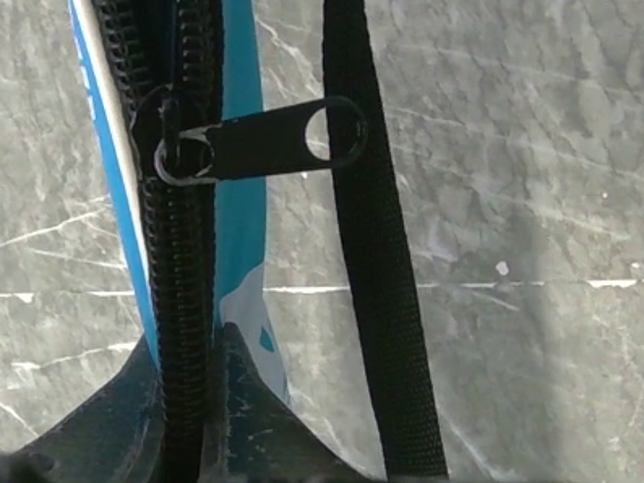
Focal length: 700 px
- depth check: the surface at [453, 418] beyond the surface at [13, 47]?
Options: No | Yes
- No
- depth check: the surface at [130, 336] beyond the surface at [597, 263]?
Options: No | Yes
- Yes
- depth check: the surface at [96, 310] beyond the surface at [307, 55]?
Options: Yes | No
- Yes
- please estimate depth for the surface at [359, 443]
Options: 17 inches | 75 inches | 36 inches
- 17 inches
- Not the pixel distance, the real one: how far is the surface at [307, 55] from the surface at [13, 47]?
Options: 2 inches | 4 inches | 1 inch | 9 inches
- 9 inches
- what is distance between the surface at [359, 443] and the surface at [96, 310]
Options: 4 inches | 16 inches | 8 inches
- 8 inches
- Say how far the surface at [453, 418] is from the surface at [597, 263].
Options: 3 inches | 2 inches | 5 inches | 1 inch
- 5 inches
